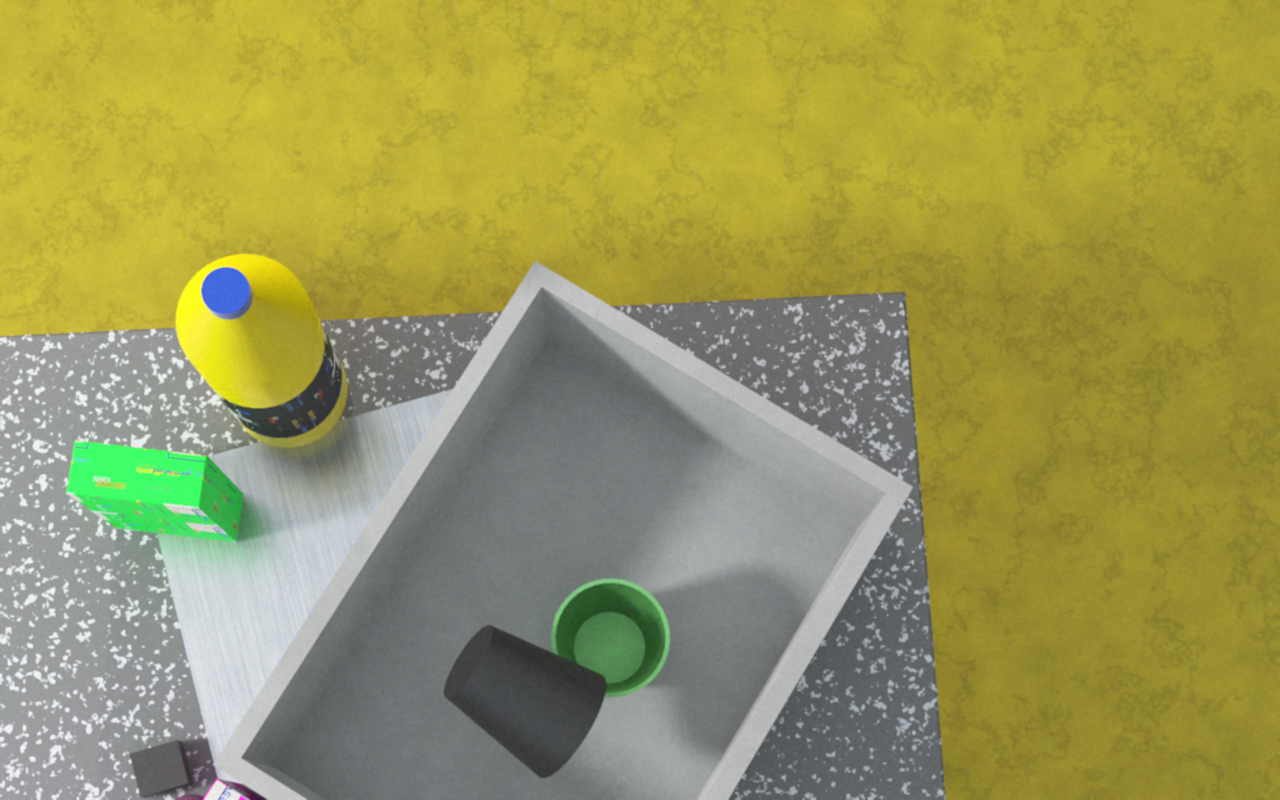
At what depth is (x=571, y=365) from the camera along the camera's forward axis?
1.738 m

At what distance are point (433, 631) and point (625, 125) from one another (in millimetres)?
1033

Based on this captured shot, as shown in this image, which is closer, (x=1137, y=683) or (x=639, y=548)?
(x=639, y=548)

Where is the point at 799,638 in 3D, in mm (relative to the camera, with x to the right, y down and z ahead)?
(107, 160, 1548)

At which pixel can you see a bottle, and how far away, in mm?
(262, 349), 1475 mm

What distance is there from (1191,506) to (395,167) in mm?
959

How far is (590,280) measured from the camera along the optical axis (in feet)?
8.415

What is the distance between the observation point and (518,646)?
5.075 ft

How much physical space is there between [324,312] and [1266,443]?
105.1 centimetres

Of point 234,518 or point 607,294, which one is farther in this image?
point 607,294

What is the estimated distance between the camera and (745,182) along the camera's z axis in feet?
8.500

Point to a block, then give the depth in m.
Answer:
(161, 769), 1.655 m

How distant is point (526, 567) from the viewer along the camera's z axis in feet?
5.601

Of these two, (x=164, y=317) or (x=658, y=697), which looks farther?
(x=164, y=317)

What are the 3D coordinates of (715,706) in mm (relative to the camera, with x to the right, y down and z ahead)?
(55, 225, 1691)

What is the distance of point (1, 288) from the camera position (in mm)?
2548

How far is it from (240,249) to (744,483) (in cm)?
101.5

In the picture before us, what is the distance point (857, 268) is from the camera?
257.4cm

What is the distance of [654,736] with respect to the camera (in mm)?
1685
